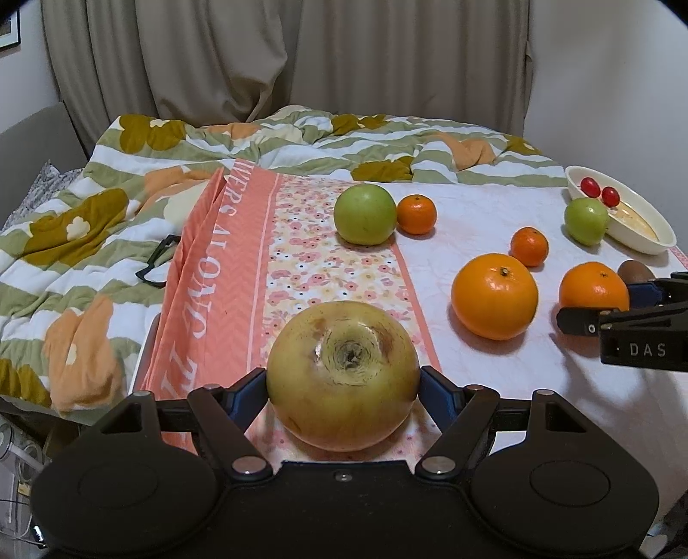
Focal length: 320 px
### Guess how far the rumpled flowered quilt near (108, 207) is from the lens.
Approx. 643 mm

### To pick up the yellow apple, how wide is it across?
Approx. 64 mm

### Give an estimate of the distance between the yellow apple near (342, 375) and the cloth near (301, 262).
Approx. 152 mm

